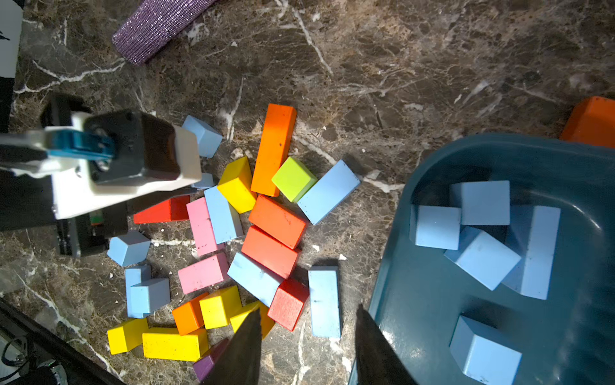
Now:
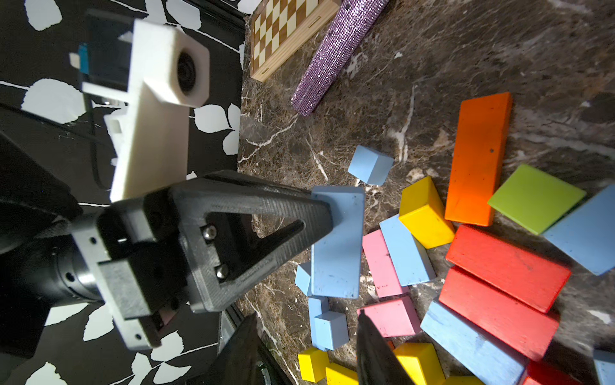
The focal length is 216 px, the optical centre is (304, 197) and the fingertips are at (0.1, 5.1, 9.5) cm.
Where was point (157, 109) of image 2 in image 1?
out of view
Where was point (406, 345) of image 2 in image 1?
[218, 291]
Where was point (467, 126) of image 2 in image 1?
[269, 123]
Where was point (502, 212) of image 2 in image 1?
[278, 187]
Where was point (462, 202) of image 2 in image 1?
[261, 179]
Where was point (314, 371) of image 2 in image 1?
[126, 341]
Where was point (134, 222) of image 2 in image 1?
out of view
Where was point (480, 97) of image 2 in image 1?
[279, 104]
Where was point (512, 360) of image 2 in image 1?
[276, 281]
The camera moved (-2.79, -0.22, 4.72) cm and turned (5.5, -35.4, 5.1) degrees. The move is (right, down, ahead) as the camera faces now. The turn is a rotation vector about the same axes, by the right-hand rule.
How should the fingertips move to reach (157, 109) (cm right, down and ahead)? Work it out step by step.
Match in image 1: out of view, so can't triangulate
Depth by eye ≈ 9.6 cm
Right of the camera ≈ -6.5 cm
Down from the camera ≈ -3.6 cm
From the fingertips = (right, down, depth) - fingertips = (-6.5, -3.6, 9.6) - (0.1, 5.1, 9.5) = (-6.6, -8.7, 0.1) cm
Is that point where the fingertips would close? no
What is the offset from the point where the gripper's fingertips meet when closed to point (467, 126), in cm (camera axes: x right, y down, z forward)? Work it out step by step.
Match in image 1: (269, 123)
Lens distortion: small
With the camera's turn undone = (269, 123) rotated by (-5.5, 35.4, -5.1) degrees = (403, 138)
Shift in x = 403 - 467 = -64 px
Pixels from centre = 403 - 304 = 99 px
Depth = (focal length * move right - pixels from centre * move ahead) / shift = (216 * (-2.79) - 99 * 4.72) / (-64) = (-602.64 - 467.28) / (-64) = -1069.92 / (-64) = 16.7 cm
Right of the camera ≈ 12.7 cm
Down from the camera ≈ -5.2 cm
From the fingertips = (right, down, depth) - fingertips = (12.7, -5.2, 16.7) - (0.1, 5.1, 9.5) = (12.6, -10.3, 7.2) cm
Is that point where the fingertips would close? no
